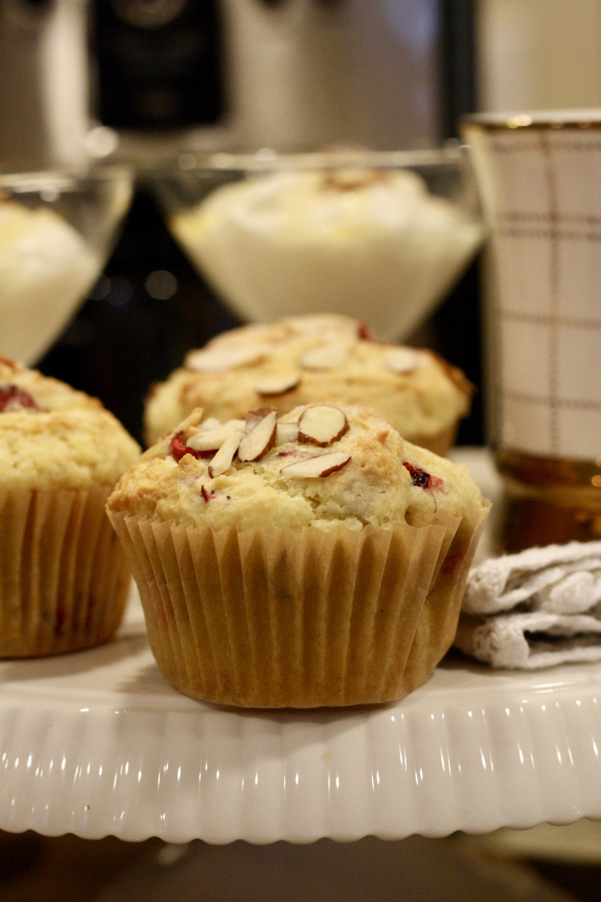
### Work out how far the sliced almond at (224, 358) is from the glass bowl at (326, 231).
around 0.071 m

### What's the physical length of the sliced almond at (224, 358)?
around 0.021 m

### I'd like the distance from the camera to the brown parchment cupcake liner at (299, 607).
around 0.265 m

